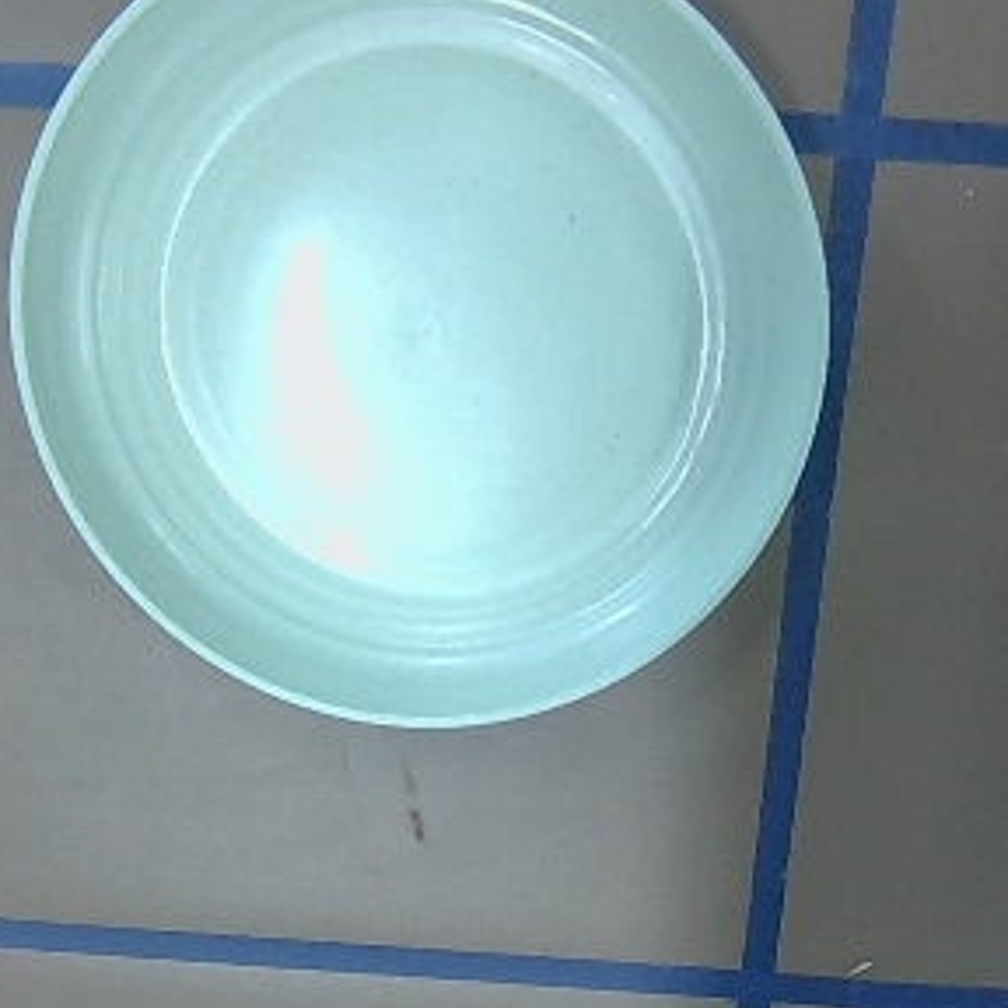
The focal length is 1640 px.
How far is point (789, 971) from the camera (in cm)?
47.6
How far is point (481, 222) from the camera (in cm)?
40.1
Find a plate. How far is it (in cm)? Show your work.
Position in the image: (421, 320)
Edge pixels: (12, 311), (824, 311)
Size in the image = 824 - 12 = 812 px
Real size ≈ 19.5 cm
Depth = focal length · real size / size in the image = 1640 · 19.5 / 812 = 39.4 cm
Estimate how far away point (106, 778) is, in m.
0.46
